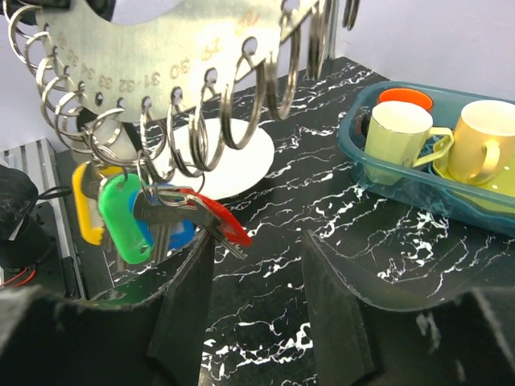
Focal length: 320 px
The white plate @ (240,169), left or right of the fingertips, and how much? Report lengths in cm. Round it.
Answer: 3 left
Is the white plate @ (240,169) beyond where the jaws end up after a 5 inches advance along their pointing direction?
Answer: Yes.
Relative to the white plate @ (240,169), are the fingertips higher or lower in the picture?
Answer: Lower.
